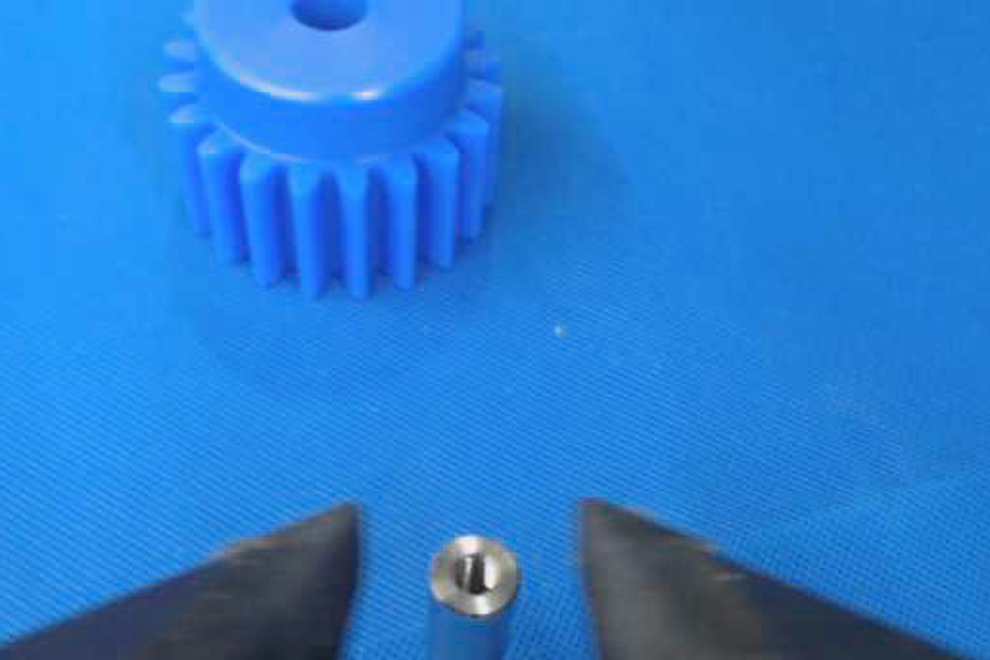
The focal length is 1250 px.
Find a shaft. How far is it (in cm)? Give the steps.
Position in the image: (467, 651)
Edge pixels: (426, 637), (506, 642)
Apparent size = sqrt((506 - 426)^2 + (642 - 637)^2) = 80 px
Physical size ≈ 1.1 cm
Distance = focal length * physical size / apparent size = 1250 * 1.1 / 80 = 17.2 cm
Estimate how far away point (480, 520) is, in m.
0.222
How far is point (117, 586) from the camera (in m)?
0.211
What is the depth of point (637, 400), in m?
0.239
